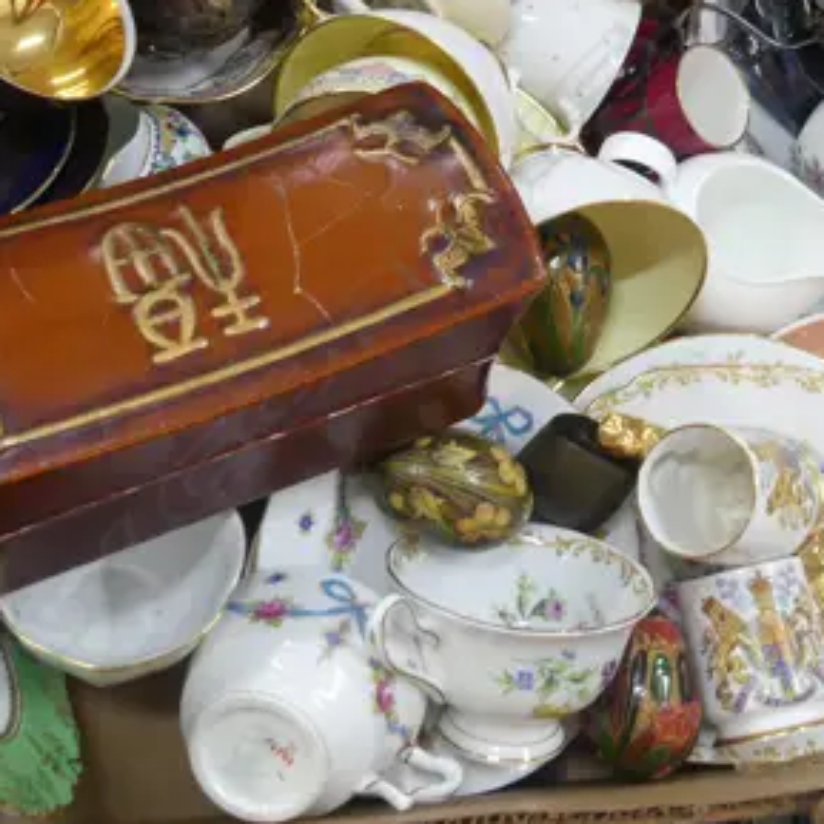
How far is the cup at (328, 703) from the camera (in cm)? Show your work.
Endpoints: (188, 764), (460, 764)
Physical size: about 9.7 cm
Size in pixels = 460 - 188 = 272 px
Focal length: about 2170 px
Distance = focal length * physical size / size in pixels = 2170 * 9.7 / 272 = 77.4 cm
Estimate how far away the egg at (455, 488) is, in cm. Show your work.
Endpoints: (382, 488), (530, 488)
Physical size: about 5.3 cm
Size in pixels = 530 - 382 = 148 px
Distance = focal length * physical size / size in pixels = 2170 * 5.3 / 148 = 77.7 cm
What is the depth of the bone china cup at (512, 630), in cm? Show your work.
Endpoints: (373, 612), (650, 612)
Physical size: about 9.8 cm
Size in pixels = 650 - 373 = 277 px
Distance = focal length * physical size / size in pixels = 2170 * 9.8 / 277 = 76.8 cm
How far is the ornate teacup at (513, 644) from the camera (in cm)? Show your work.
Endpoints: (373, 612), (650, 610)
Physical size: about 9.8 cm
Size in pixels = sqrt((650 - 373)^2 + (612 - 610)^2) = 277 px
Distance = focal length * physical size / size in pixels = 2170 * 9.8 / 277 = 76.8 cm
